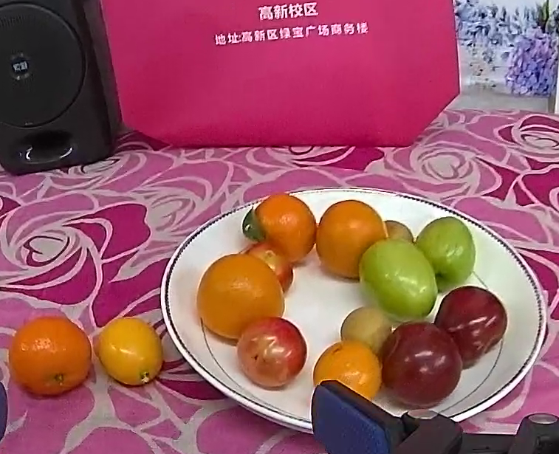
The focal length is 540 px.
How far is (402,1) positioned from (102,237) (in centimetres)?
30.2

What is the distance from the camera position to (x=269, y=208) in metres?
0.320

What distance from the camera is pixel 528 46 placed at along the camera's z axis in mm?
557

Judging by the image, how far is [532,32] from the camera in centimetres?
55.0

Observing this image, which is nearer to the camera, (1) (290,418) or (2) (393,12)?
(1) (290,418)

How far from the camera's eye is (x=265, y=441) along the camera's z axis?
220 millimetres

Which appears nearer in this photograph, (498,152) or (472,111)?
(498,152)

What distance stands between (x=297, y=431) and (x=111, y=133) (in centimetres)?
37.3

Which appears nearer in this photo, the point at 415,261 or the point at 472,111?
the point at 415,261

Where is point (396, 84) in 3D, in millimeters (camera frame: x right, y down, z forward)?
(101, -117, 444)

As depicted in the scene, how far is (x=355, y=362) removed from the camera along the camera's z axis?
22.7 centimetres

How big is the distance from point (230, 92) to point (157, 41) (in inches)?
2.95

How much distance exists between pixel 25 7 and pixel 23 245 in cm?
21.1

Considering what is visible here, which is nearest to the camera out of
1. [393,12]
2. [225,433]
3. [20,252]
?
[225,433]

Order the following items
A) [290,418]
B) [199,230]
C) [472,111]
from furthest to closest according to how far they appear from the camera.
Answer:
[472,111] > [199,230] > [290,418]

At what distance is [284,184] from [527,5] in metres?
0.370

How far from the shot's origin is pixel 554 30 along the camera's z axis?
1.807 feet

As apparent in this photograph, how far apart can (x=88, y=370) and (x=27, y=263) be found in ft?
0.444

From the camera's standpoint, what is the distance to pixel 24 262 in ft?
1.157

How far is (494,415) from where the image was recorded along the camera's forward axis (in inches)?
8.99

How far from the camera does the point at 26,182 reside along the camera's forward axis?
46.3cm

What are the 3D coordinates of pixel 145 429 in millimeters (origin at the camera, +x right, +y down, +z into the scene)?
(-57, 90, 228)

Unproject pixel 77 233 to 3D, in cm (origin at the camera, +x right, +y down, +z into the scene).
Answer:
(-14.7, 0.4, 38.2)
